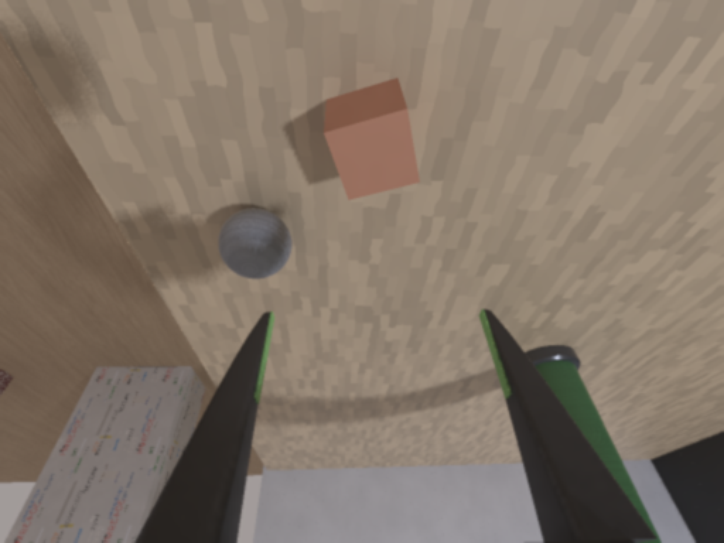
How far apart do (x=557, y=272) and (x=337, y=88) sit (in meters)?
0.288

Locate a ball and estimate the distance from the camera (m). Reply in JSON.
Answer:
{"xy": [255, 243], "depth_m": 0.246}

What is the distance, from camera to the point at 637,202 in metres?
0.293

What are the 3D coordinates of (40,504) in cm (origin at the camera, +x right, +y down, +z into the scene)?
(-142.1, 102.8, 149.8)

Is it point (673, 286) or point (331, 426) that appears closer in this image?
point (673, 286)

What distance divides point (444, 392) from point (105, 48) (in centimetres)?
58.5

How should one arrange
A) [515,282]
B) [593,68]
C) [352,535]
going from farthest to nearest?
[352,535]
[515,282]
[593,68]

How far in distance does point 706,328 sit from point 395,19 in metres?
0.561

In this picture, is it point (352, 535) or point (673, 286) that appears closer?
point (673, 286)

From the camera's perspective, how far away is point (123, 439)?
169.2 cm

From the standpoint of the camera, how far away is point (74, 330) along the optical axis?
166.2cm

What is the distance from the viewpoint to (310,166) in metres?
0.256

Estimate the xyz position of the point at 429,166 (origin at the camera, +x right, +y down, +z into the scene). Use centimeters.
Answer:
(5.1, -8.1, 26.0)

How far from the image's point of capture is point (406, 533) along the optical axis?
0.849 metres

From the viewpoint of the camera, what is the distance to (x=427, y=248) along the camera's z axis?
1.063ft

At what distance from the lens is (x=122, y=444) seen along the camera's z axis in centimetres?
167.4

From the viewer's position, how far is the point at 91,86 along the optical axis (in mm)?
210

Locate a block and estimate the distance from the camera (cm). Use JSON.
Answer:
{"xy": [371, 139], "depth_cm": 19.3}

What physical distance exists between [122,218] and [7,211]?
51.79 inches
